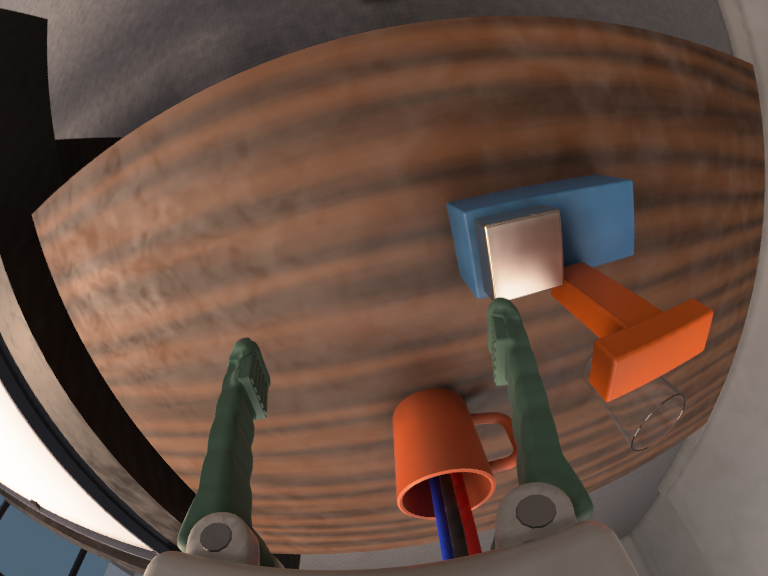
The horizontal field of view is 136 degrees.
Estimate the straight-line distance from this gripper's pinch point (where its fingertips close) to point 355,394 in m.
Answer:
0.14

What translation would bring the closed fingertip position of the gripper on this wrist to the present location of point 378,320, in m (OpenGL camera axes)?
(0.001, 0.004, -0.091)

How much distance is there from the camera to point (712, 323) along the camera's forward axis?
0.29 metres

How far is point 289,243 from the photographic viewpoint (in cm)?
23.8

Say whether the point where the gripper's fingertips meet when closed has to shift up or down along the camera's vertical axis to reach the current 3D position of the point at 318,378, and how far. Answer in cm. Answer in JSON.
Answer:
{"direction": "down", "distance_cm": 5.2}

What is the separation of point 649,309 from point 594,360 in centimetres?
4.8

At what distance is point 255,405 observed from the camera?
0.14 metres

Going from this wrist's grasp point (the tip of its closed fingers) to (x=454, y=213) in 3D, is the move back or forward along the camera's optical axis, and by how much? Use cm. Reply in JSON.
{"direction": "forward", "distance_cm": 3.6}

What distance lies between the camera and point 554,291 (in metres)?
0.20

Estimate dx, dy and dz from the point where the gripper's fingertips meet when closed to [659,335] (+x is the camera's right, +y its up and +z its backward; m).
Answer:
(0.129, 0.010, 0.067)

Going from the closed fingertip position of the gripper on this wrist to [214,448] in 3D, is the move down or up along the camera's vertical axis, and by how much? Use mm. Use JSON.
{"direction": "down", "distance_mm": 25}

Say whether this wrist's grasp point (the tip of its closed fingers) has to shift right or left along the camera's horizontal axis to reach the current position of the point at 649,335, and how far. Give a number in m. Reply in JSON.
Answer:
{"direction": "right", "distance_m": 0.125}

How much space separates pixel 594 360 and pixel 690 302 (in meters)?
0.07

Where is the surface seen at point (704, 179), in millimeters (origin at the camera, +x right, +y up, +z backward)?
(360, 122, -220)

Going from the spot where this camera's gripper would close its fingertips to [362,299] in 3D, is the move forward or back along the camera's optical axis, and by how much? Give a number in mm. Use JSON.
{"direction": "forward", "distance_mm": 83}

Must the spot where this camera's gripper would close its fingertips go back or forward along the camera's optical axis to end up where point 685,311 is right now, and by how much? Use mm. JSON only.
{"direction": "back", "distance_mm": 62}

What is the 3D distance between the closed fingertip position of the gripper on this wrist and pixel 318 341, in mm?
110

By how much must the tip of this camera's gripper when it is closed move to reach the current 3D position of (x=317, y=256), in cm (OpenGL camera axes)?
(-4.5, 5.5, -6.9)

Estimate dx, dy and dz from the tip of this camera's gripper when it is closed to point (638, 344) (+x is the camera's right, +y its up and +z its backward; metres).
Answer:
(0.116, 0.007, 0.066)

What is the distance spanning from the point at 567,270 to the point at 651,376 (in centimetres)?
9.8
